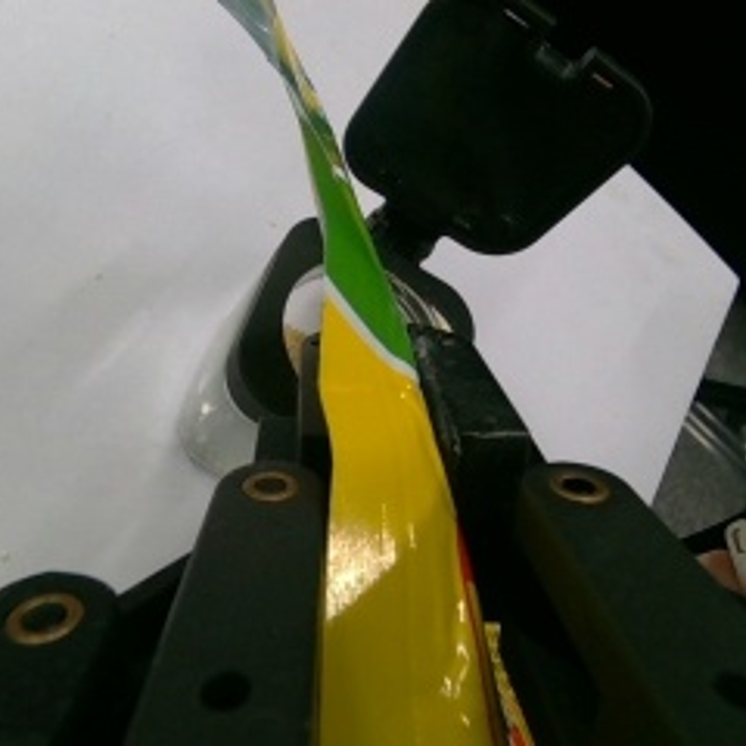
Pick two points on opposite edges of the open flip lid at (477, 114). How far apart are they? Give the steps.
Real size ≈ 7.1 cm
Edges: (396, 57), (589, 194)
Apparent size = √((589 − 396)² + (194 − 57)²) = 237 px
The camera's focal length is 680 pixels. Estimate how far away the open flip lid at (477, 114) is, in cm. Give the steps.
Distance = focal length × real size / apparent size = 680 × 7.1 / 237 = 20.4 cm
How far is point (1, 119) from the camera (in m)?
0.277
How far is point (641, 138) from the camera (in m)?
0.186
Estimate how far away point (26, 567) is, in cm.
22.7
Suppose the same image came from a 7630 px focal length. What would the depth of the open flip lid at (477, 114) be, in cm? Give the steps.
Distance = focal length × real size / apparent size = 7630 × 7.1 / 237 = 228.6 cm
